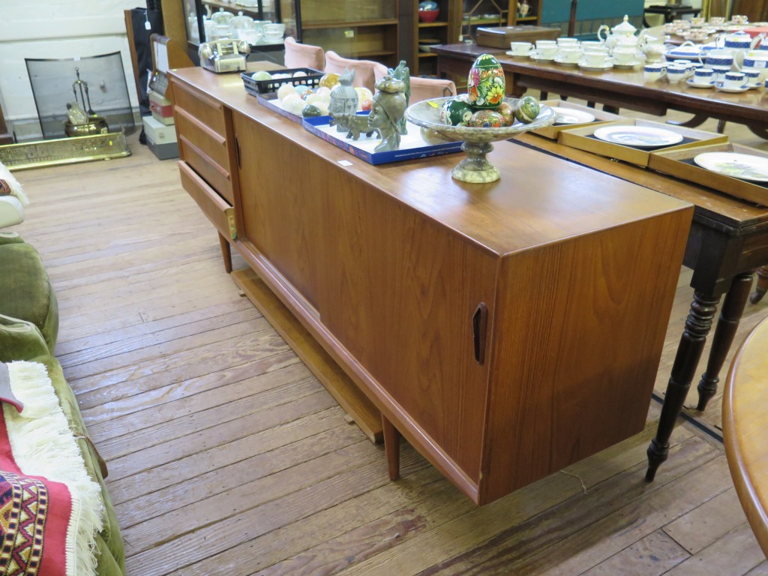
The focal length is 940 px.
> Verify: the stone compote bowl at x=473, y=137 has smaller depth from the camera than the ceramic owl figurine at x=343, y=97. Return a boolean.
True
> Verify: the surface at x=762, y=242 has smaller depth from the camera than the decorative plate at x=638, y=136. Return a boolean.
True
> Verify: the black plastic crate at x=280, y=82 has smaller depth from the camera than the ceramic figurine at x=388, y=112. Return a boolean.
False
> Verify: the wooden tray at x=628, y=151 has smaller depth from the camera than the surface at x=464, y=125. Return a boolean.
False
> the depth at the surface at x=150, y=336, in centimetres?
Maybe 356.0cm.
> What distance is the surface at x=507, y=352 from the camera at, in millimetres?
About 2157mm.
